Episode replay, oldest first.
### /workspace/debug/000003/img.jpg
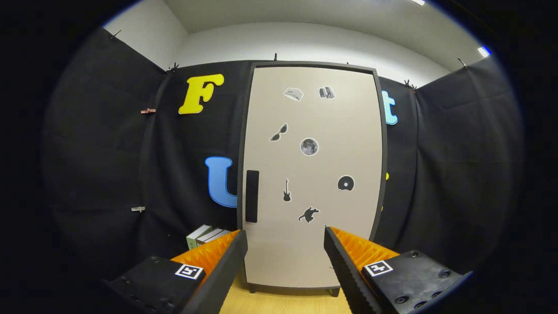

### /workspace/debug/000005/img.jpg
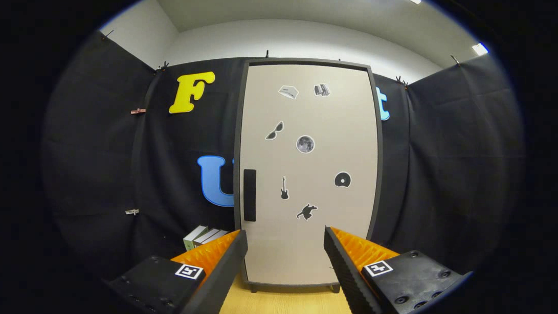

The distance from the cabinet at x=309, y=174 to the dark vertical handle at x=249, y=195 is 160 mm.
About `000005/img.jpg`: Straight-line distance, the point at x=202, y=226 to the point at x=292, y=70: 701 mm.
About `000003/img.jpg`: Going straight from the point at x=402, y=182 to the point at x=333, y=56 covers 1141 mm.
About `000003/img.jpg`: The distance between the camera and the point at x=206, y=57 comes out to 1004 mm.
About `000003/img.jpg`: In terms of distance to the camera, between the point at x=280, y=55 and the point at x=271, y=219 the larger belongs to the point at x=280, y=55.
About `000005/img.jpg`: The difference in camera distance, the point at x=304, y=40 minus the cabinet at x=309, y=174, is 587 mm.
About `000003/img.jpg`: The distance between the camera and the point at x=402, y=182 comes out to 890 mm.
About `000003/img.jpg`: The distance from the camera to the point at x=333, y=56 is 984 mm.
